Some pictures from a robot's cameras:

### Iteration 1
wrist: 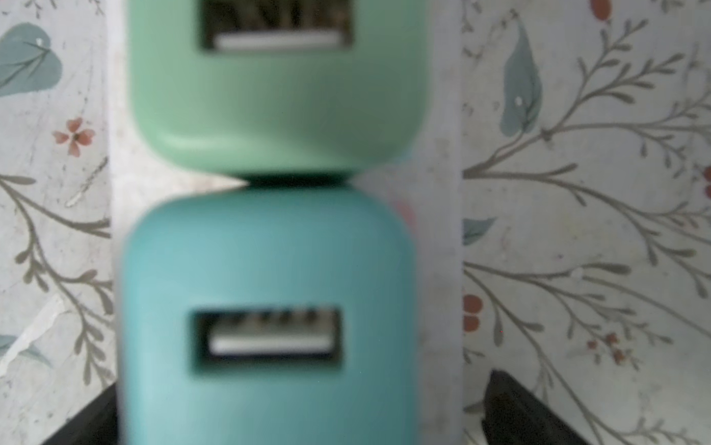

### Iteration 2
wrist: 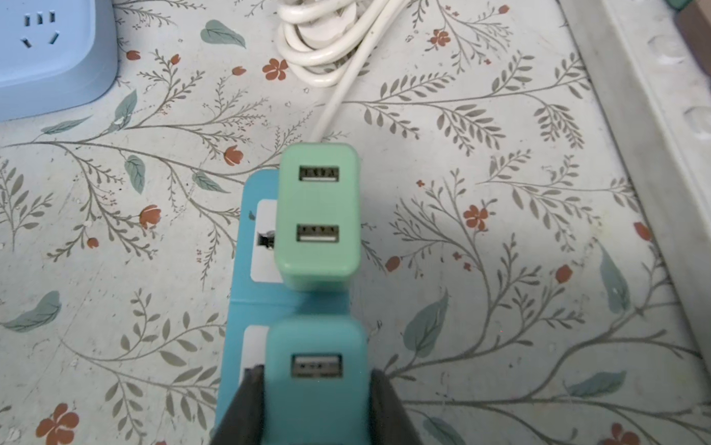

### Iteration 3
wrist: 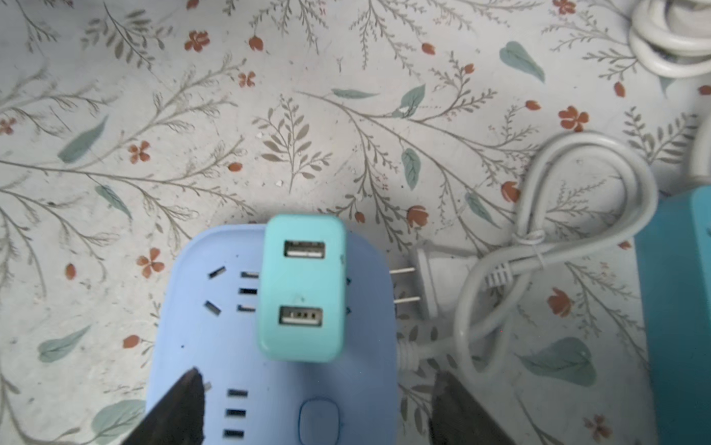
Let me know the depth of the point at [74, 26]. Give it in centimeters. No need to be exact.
I'd estimate 20 centimeters.
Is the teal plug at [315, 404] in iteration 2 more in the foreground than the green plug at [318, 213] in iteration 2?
yes
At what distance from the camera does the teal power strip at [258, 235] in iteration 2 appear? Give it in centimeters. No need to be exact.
About 15 centimeters.
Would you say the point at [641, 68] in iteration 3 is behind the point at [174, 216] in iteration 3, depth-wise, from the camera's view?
yes
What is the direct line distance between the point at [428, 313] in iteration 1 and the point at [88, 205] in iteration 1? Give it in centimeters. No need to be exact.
Around 10 centimeters.
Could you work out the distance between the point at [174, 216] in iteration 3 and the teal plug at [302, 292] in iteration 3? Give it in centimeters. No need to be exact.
It's about 11 centimeters.
